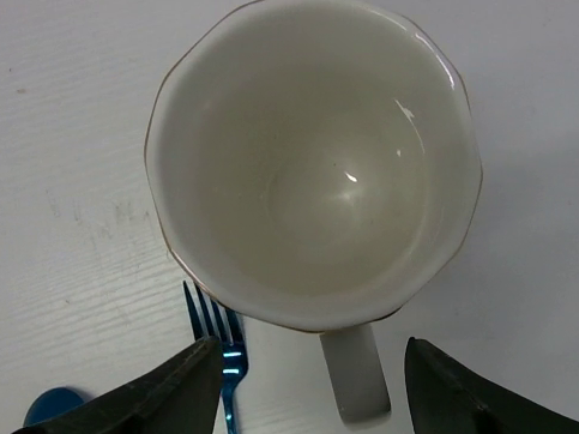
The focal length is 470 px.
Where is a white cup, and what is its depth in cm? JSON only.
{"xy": [365, 102], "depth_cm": 13.8}
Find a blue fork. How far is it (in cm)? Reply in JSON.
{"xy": [225, 327], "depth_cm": 23.1}
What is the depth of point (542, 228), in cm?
22.9
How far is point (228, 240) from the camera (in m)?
0.133
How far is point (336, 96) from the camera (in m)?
0.139
